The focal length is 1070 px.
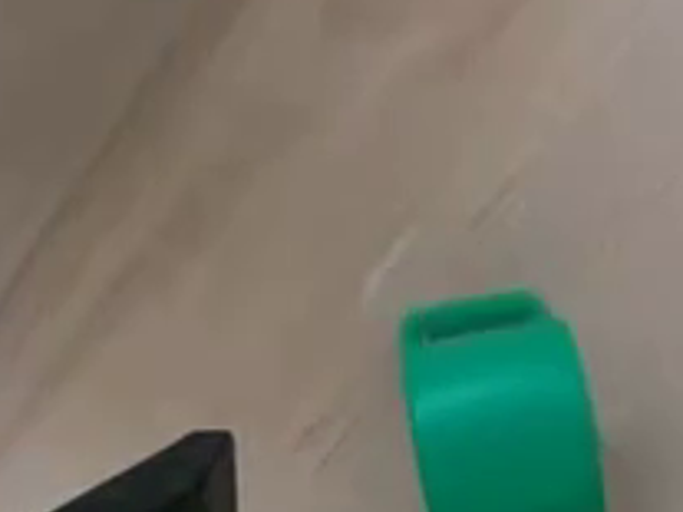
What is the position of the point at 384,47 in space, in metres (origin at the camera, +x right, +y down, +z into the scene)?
(0.005, -0.022, 0.115)

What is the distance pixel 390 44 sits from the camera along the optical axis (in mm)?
115

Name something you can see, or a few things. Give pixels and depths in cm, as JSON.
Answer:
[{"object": "small green stapler", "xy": [509, 480], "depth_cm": 10.1}]

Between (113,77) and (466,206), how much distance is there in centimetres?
4.0

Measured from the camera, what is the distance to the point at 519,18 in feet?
0.374

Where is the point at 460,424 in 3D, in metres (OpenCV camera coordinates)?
(0.011, 0.016, 0.100)

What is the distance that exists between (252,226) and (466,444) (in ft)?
0.115

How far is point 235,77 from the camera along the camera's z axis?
116mm

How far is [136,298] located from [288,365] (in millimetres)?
18

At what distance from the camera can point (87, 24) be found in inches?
4.53

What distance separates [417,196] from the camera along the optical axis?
0.117 m

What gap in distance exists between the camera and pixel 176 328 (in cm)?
12.0

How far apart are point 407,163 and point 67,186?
37 millimetres

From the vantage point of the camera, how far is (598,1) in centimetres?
11.3

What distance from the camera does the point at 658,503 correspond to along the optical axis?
12.3cm
